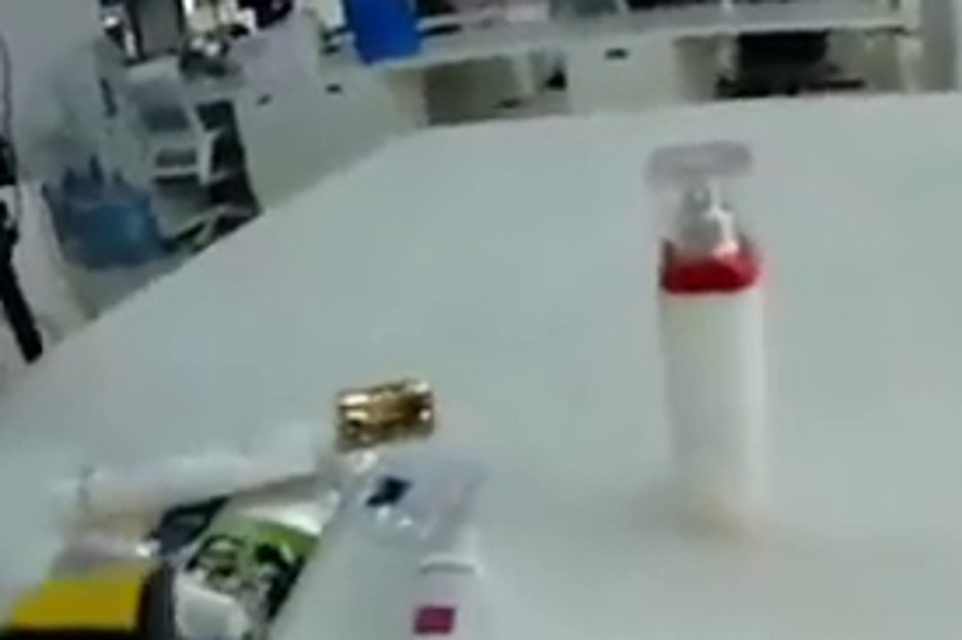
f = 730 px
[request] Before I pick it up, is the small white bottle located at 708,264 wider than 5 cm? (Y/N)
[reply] N
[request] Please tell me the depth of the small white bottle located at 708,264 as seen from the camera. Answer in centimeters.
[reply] 27.0 cm
